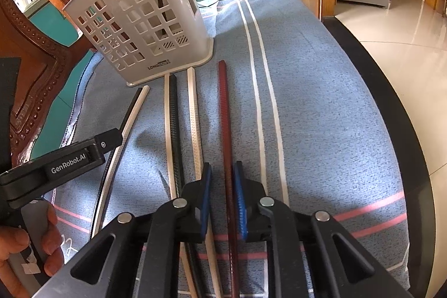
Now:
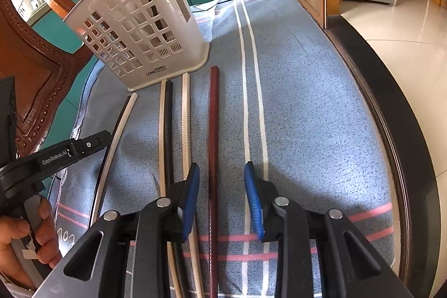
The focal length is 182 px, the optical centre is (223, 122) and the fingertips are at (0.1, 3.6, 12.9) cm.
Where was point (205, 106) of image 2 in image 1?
[214, 101]
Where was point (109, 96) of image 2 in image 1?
[106, 91]
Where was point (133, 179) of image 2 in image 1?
[137, 178]
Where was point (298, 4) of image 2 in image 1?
[301, 3]
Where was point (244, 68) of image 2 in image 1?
[253, 63]
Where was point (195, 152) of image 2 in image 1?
[206, 147]
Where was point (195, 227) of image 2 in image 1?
[210, 227]
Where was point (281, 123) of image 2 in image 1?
[295, 117]
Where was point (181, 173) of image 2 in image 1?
[192, 170]
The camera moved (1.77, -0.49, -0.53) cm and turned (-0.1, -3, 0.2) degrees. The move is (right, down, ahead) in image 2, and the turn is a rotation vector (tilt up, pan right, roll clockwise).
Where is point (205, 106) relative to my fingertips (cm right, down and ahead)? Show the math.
Match in image 1: (214, 101)
Lens distortion: small
With the camera's turn undone = (214, 101) rotated by (0.1, 3, -0.2) degrees = (223, 101)
Shift in x = 223 − 205 = 18 px
Pixels from centre = 223 − 223 = 0 px
Depth = (focal length × move right − pixels from centre × move ahead) ÷ shift = (182 × 1.77 − 0 × (-0.53)) ÷ 18 = (322.14 − 0) ÷ 18 = 322.14 ÷ 18 = 17.9 cm
Right of the camera = (x − centre x) × depth ÷ focal length = (205 − 223) × 17.9 ÷ 182 = -1.8 cm
Down from the camera = (y − centre y) × depth ÷ focal length = (106 − 122) × 17.9 ÷ 182 = -1.6 cm
From the fingertips = (right, down, depth) − fingertips = (-1.8, -1.6, 17.9) − (0.1, 3.6, 12.9) = (-1.9, -5.2, 5.0) cm
If I closed now, would that point be between the fingertips? no
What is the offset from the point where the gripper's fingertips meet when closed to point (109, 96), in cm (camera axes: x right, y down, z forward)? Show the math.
Match in image 1: (106, 91)
Lens distortion: large, but it has little effect on this depth
With the camera's turn undone = (106, 91) rotated by (0.1, 3, -0.2) degrees = (119, 92)
Shift in x = 119 − 109 = 10 px
Pixels from centre = 119 − 223 = -104 px
Depth = (focal length × move right − pixels from centre × move ahead) ÷ shift = (182 × 1.77 − (-104) × (-0.53)) ÷ 10 = (322.14 − 55.12) ÷ 10 = 267.02 ÷ 10 = 26.7 cm
Right of the camera ≈ -19.8 cm
Down from the camera ≈ -4.5 cm
From the fingertips = (right, down, depth) − fingertips = (-19.8, -4.5, 26.7) − (0.1, 3.6, 12.9) = (-19.9, -8.1, 13.8) cm
If I closed now, would that point be between the fingertips? no
